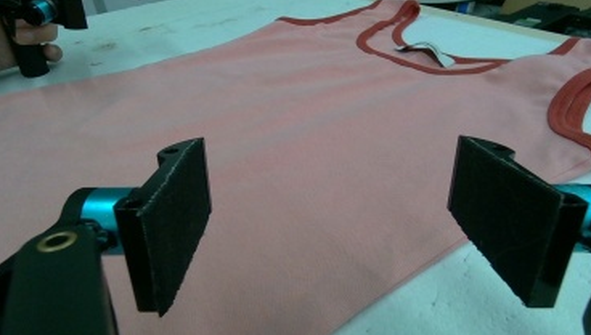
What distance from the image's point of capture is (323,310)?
0.130 metres

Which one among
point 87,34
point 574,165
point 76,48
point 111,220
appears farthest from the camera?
point 87,34

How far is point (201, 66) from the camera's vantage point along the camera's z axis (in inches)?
12.99

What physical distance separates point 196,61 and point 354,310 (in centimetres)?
28.9

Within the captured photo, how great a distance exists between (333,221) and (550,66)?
0.781 feet

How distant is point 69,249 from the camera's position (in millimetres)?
61

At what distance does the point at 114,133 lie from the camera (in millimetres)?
242

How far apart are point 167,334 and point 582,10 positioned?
6.305 ft

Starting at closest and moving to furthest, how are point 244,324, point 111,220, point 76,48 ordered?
point 111,220, point 244,324, point 76,48

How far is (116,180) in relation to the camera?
202 millimetres

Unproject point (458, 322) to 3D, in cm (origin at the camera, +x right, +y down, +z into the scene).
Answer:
(5.9, 5.6, 12.6)

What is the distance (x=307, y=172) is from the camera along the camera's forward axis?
0.195 metres

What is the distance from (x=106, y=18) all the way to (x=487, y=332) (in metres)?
0.580

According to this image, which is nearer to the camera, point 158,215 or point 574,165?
point 158,215

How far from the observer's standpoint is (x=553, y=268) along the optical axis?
0.072 metres

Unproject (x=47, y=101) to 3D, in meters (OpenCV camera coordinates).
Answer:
(-0.209, -0.056, 0.291)

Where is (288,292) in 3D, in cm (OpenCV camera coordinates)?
(-0.3, 4.9, 13.8)

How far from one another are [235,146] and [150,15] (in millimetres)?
386

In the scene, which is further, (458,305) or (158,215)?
(458,305)

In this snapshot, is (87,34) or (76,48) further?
(87,34)

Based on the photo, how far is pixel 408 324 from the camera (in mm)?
126

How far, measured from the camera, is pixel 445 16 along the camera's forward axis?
0.407 meters

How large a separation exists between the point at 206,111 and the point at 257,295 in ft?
0.528
